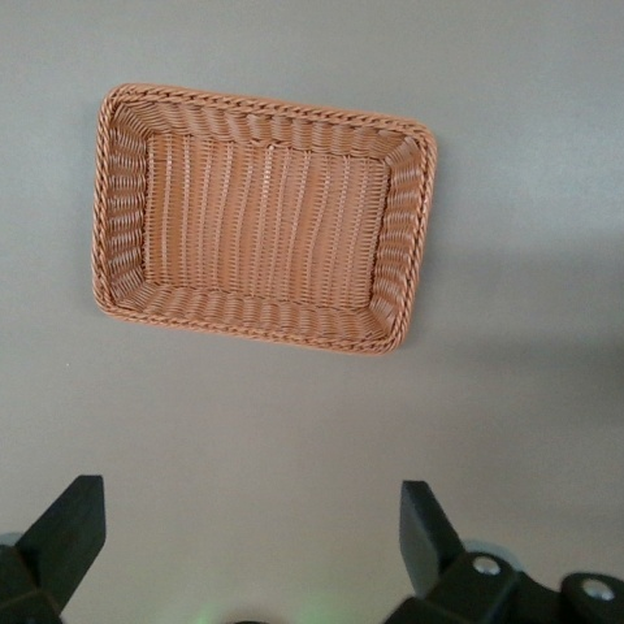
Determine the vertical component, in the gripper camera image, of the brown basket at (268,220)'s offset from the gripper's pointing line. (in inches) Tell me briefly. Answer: Looks like 5.3 in up.
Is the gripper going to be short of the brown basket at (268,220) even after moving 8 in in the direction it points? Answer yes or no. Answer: yes
